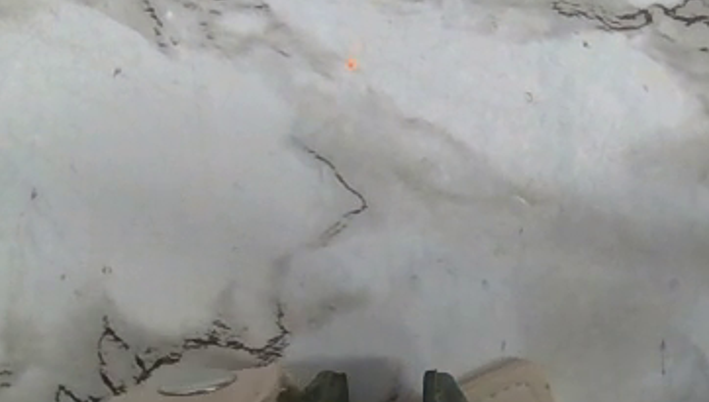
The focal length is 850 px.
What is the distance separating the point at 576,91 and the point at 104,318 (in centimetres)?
9.3

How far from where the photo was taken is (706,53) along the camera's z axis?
16.6cm

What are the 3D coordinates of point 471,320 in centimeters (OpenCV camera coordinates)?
(2.2, 2.3, 15.7)

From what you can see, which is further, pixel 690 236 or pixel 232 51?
pixel 690 236

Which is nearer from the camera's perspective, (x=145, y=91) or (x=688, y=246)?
(x=145, y=91)

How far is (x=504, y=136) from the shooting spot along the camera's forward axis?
15.6 cm

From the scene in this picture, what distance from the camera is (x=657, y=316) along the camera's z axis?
16.8 centimetres

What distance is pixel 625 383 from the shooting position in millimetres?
167

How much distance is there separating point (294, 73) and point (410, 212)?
0.031 meters

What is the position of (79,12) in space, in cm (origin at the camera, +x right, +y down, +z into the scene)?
(-4.2, -2.8, 13.6)

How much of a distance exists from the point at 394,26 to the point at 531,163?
36mm

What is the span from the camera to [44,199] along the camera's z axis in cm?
13.7

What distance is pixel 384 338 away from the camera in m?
0.153

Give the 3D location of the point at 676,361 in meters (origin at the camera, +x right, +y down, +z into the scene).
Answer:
(0.067, 0.033, 0.170)

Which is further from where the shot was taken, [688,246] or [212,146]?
[688,246]

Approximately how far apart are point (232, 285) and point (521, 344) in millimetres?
57

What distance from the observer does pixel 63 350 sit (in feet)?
0.456

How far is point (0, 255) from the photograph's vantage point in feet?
0.445

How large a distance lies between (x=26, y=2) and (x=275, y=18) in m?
0.037

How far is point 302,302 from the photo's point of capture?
0.488ft
